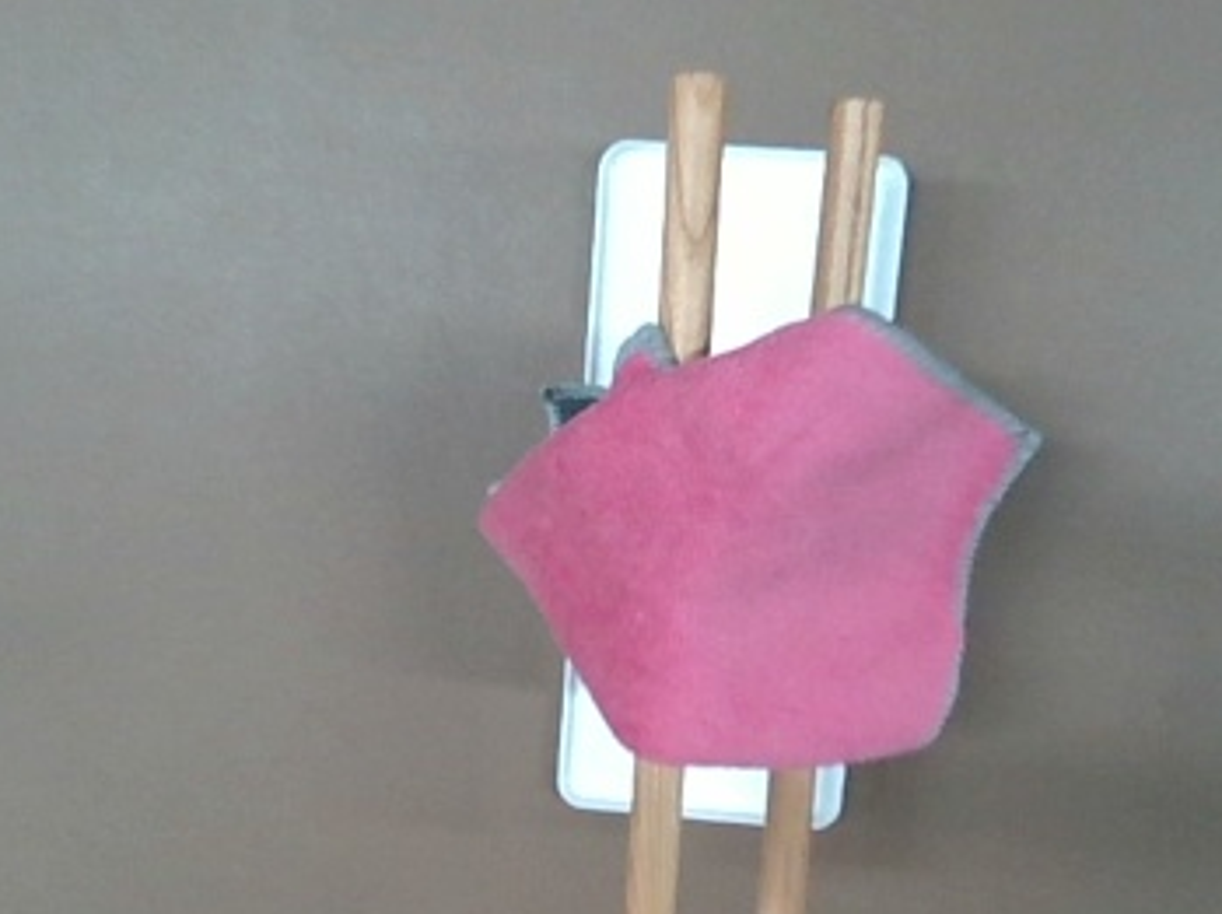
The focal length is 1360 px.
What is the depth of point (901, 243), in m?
0.47
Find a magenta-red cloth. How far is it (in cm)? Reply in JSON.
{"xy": [740, 541], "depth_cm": 35.6}
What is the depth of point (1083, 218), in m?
0.47
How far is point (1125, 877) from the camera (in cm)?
50.8
